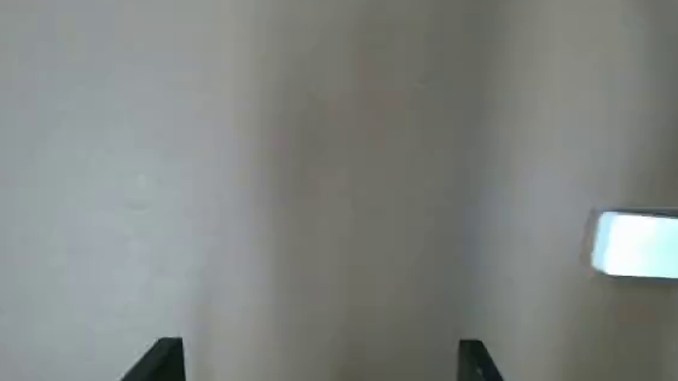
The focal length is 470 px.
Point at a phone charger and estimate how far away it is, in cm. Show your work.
Location: (635, 244)
Edge pixels: (651, 277), (657, 217)
Size in the image = sqrt((657 - 651)**2 + (277 - 217)**2) = 60 px
Actual size ~ 8.8 cm
Distance from the camera = focal length * actual size / size in the image = 470 * 8.8 / 60 = 68.9 cm
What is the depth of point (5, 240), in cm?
49.8
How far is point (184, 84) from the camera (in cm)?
51.4
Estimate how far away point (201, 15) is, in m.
0.508
